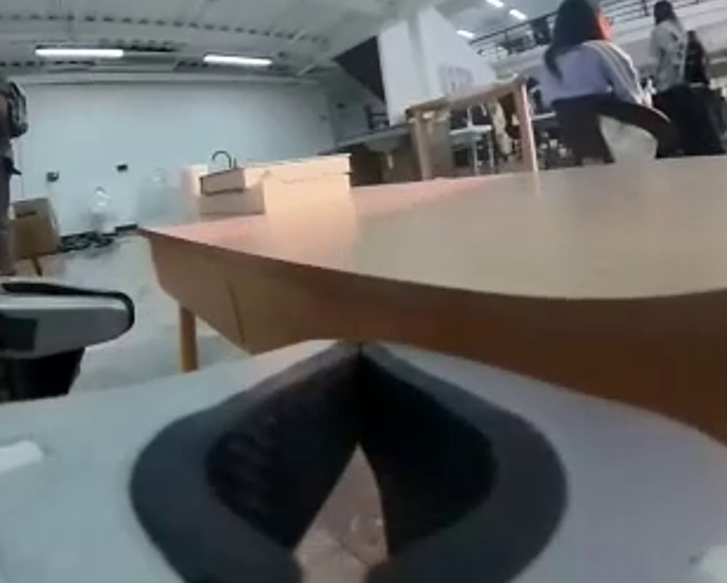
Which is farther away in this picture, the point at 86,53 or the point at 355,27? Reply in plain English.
The point at 355,27.
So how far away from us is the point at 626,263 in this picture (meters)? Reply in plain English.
About 0.12m.
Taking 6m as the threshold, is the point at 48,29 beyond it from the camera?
no
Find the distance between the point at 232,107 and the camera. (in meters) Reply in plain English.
Depth: 4.58m.
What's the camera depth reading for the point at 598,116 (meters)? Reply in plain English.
1.06m from the camera.
